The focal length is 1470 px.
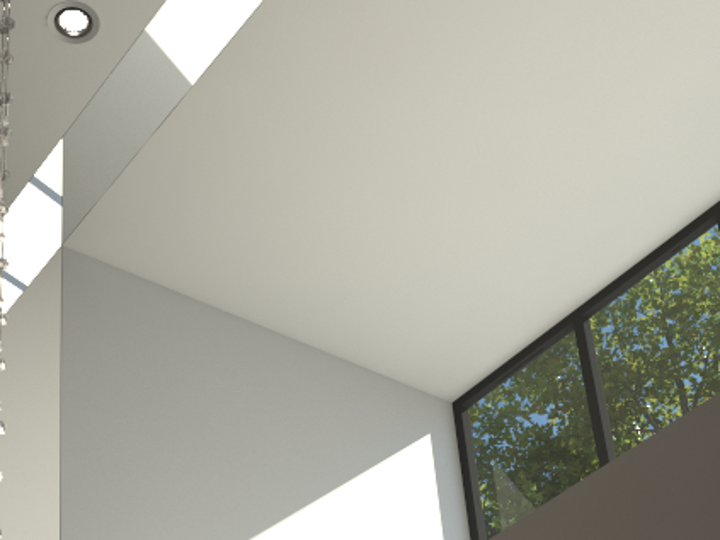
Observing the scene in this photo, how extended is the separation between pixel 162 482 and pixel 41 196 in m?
1.30

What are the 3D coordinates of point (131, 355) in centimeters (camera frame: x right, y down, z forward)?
(-100, 37, 652)

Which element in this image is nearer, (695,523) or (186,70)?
(695,523)

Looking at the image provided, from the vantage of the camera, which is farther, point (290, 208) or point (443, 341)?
point (443, 341)

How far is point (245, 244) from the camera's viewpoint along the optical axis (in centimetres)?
675

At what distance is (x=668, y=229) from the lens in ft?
22.8

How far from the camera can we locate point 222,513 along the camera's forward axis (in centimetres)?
631

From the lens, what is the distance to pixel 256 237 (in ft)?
22.0

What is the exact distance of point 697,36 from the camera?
6.10 metres

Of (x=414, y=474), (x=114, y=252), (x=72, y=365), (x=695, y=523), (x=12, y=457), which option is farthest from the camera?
(x=414, y=474)

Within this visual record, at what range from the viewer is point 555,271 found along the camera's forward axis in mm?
7090

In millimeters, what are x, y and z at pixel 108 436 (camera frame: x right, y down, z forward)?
(-1057, 682, 6154)

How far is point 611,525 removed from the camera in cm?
334

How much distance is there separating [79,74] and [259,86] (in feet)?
2.28

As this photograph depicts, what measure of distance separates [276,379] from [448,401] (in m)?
1.17

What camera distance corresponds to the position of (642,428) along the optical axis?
668 centimetres

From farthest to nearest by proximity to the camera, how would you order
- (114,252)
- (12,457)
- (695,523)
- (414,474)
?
(414,474) → (114,252) → (12,457) → (695,523)

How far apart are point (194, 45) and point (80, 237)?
116 centimetres

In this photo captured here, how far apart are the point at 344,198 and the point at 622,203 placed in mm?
1232

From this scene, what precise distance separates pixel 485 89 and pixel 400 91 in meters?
0.34

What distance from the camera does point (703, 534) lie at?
3.12 meters

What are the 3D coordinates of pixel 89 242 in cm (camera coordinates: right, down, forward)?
(-119, -11, 664)

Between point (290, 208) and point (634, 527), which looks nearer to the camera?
point (634, 527)
